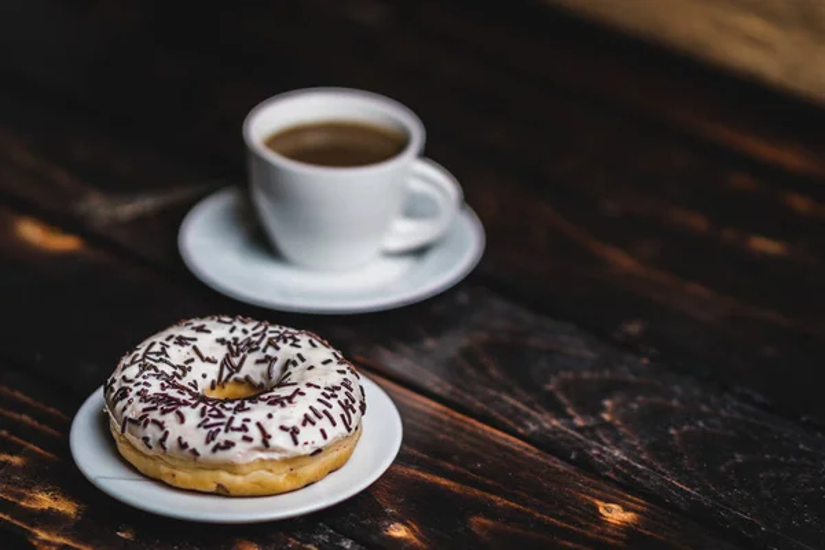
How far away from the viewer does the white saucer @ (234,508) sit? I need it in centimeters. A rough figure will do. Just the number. 60
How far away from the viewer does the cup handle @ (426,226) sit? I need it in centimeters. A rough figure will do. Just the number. 79
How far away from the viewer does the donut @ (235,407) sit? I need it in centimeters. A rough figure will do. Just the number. 61
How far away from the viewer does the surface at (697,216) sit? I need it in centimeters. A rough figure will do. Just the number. 87
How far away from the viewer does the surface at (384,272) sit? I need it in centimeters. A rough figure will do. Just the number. 78
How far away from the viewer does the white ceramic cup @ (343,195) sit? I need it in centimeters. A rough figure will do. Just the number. 76
